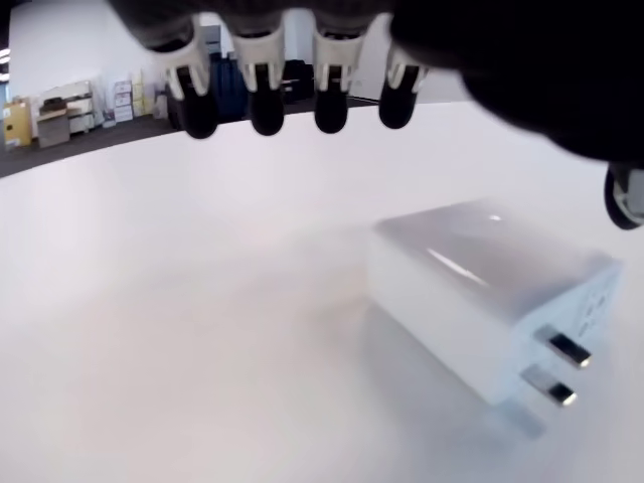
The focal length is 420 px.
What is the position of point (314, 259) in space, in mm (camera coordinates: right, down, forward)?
(-2, 7, 170)

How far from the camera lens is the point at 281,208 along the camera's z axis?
0.224 metres

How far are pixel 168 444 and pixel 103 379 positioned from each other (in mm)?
33

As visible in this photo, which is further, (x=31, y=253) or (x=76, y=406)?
(x=31, y=253)

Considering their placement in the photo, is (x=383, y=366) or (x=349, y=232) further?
(x=349, y=232)

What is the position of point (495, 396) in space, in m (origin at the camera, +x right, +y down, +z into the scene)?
(0.044, 0.038, 0.092)

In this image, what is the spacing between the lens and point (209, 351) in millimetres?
117

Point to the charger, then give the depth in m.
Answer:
(493,293), 0.090 m

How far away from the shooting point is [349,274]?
15.8 centimetres

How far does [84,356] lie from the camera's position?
0.111m

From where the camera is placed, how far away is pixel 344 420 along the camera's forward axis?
0.092 metres

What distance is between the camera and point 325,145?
374mm

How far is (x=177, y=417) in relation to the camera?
3.63 inches

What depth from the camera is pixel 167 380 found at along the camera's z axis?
0.104 metres

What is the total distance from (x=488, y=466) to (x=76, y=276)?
0.554 feet

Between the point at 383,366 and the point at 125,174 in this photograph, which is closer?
the point at 383,366

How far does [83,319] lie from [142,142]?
1.175ft
